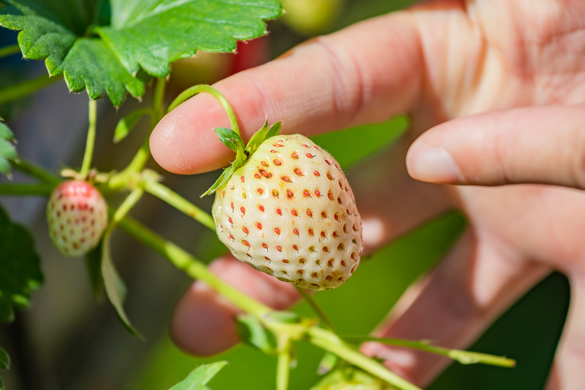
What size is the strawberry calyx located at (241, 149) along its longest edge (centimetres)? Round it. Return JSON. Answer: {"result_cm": 2}
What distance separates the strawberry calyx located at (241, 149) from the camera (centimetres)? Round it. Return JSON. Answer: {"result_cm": 15}
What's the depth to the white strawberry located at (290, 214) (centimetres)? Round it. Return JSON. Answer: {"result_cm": 14}
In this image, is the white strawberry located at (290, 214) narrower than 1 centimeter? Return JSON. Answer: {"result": false}
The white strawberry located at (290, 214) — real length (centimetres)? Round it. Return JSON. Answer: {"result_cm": 4}
